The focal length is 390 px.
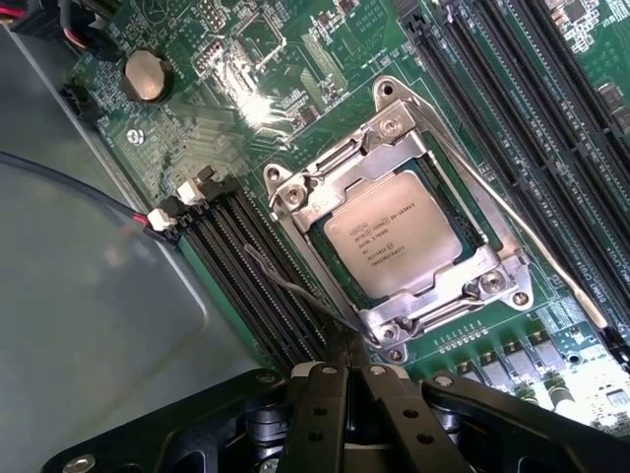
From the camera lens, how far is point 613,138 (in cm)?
12.6

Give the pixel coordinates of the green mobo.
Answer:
(247, 118)

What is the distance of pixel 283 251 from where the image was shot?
0.565ft

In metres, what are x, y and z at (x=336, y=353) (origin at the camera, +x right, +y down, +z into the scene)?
(0.007, 0.038, 0.132)

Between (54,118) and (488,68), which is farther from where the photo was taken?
(54,118)

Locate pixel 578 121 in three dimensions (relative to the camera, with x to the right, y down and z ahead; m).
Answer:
(0.088, -0.040, 0.128)

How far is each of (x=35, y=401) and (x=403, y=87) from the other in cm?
15.6

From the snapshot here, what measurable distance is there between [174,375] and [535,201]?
0.498 feet

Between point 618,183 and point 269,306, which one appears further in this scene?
point 269,306

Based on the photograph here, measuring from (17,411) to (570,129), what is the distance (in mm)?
190

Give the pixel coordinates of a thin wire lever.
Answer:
[296,289]

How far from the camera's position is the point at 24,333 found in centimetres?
11.7

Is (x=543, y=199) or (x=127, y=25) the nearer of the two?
(x=543, y=199)

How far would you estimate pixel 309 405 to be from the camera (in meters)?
0.09

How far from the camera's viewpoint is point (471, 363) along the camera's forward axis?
162mm

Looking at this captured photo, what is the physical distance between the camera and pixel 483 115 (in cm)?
13.6

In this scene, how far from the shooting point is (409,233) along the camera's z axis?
14.8 cm

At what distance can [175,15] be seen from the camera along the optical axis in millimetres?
160

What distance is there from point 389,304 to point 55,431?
120mm
